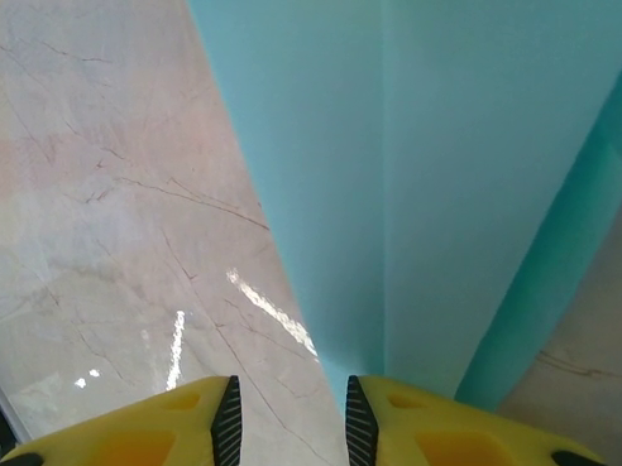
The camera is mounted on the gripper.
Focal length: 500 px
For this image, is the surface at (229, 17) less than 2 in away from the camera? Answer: No.
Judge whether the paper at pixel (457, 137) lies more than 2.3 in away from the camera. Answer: Yes.
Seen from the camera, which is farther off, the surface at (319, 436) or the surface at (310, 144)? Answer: That would be the surface at (319, 436).
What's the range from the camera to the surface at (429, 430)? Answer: Its depth is about 2.8 in.
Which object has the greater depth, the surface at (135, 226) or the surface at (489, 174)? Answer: I'd go with the surface at (135, 226).
